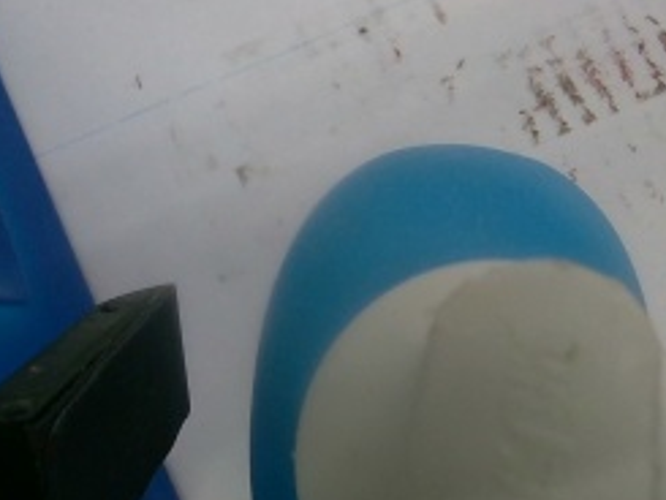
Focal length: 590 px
Input: Is the white paper sheet at 246,58 less than 0.1 meters out from the lens?
A. Yes
B. No
Output: B.
Input: is the surface at 1,346 nearer to camera compared to the surface at 501,110
A. No
B. Yes
Output: B.
Input: How far does the surface at 47,474 lie from the point of view of this shot?
A. 0.024 meters
B. 0.063 meters
C. 0.101 meters
D. 0.039 meters
Output: B.
Input: The surface at 58,411 further away than the surface at 324,172?
A. Yes
B. No
Output: B.
Input: Give an estimate of the distance between the surface at 284,85 and the surface at 501,110.
A. 0.192 meters
B. 0.415 meters
C. 0.089 meters
Output: C.
Input: What's the depth to the surface at 284,85?
A. 0.497 meters
B. 0.120 meters
C. 0.245 meters
Output: C.
Input: How far are the surface at 324,172 and the white paper sheet at 246,58 from each other?
A. 0.082 meters
B. 0.040 meters
C. 0.057 meters
Output: C.
